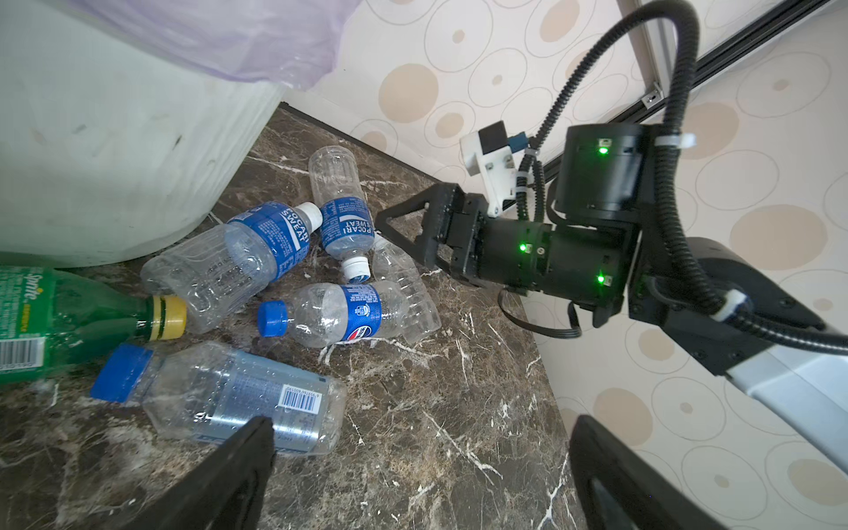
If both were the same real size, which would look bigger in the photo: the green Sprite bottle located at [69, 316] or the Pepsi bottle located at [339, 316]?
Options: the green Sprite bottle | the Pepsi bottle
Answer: the green Sprite bottle
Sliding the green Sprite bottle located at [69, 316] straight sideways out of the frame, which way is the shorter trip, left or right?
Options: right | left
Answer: left
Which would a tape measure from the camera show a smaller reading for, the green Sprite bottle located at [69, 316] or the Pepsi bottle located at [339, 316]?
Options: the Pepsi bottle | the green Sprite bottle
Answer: the green Sprite bottle
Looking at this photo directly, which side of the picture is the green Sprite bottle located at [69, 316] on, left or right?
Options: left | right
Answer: left
